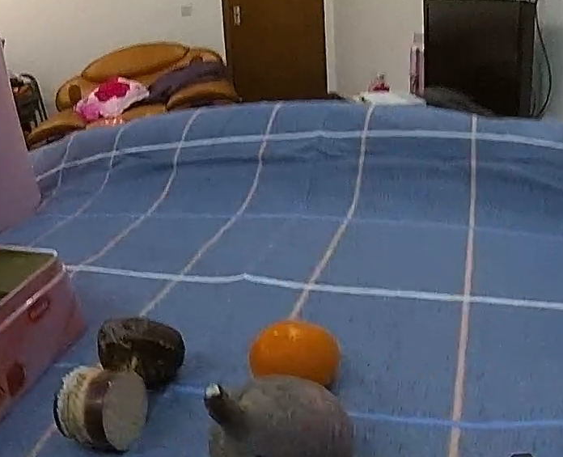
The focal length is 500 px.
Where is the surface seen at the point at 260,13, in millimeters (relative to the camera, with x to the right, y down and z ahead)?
(-253, -1903, 4109)

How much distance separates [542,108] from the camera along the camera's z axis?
1.503 metres

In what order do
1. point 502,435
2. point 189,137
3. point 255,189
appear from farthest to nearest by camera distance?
point 189,137
point 255,189
point 502,435

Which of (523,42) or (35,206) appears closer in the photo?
(35,206)

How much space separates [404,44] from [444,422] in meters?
2.871

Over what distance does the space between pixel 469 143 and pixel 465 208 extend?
2.22 inches

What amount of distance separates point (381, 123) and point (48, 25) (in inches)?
171.66

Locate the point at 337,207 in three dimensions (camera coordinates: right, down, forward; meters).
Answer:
(0.042, -0.016, 0.378)

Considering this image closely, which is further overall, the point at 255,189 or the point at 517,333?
the point at 255,189

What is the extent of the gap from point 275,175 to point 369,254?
0.138 metres

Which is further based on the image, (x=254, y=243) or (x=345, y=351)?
(x=254, y=243)

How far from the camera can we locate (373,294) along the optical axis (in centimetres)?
27.0

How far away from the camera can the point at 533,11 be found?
1.316m

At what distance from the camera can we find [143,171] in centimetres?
48.1

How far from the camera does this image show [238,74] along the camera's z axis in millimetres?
4289

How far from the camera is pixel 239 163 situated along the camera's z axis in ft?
1.437

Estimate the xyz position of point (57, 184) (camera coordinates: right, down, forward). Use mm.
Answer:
(-263, -62, 542)

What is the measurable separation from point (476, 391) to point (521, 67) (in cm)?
150.6

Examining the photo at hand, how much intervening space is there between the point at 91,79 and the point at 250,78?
54.87 inches

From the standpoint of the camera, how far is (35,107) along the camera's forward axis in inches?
148.62

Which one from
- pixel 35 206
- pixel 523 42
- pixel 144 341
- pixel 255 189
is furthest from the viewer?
pixel 523 42

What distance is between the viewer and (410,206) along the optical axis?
14.21 inches

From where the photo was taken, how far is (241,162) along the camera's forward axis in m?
0.437
